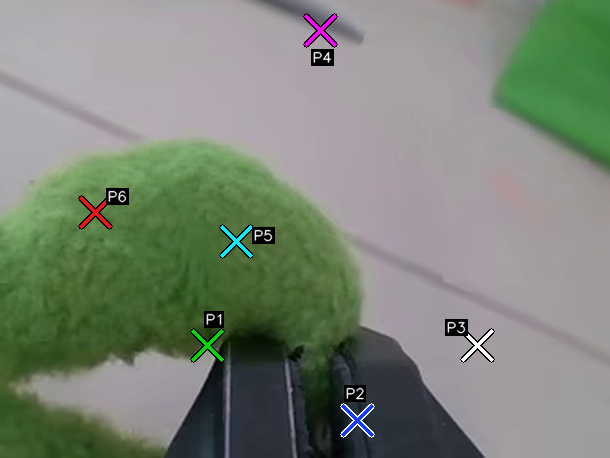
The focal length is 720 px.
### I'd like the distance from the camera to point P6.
0.087 m.

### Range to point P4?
0.349 m.

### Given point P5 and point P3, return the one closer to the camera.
Point P5.

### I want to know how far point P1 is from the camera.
0.091 m.

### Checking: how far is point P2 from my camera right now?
0.074 m.

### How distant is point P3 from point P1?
0.155 m.

